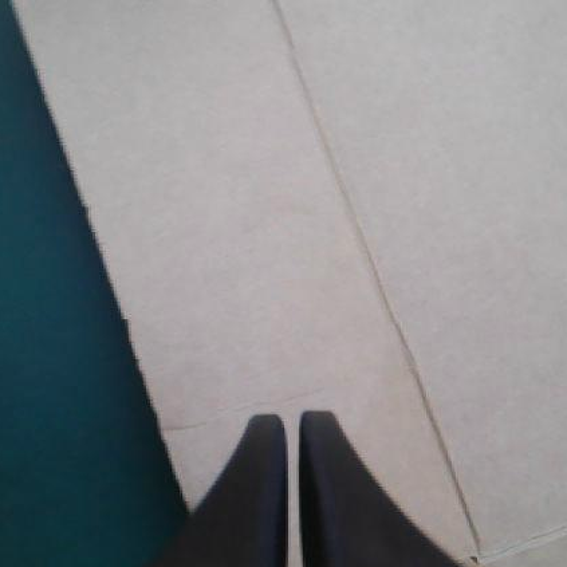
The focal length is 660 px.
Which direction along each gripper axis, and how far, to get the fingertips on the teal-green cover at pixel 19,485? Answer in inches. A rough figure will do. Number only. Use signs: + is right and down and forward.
-4, 3, 4

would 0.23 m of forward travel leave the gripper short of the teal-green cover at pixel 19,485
no

